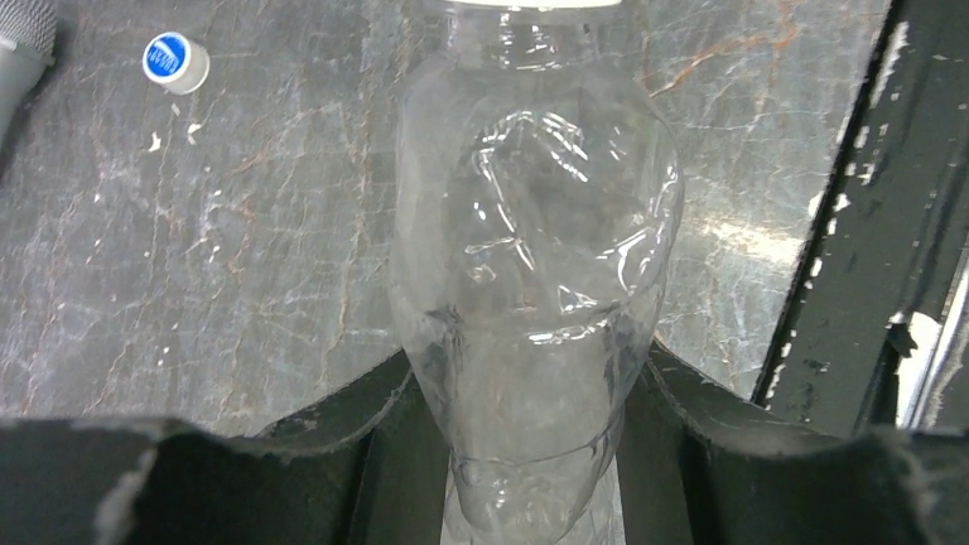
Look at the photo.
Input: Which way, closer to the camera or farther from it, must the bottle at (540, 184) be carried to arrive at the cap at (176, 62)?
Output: farther
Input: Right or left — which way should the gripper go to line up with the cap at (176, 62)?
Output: left
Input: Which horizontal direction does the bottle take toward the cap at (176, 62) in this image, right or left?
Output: left
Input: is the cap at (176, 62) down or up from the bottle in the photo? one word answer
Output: up
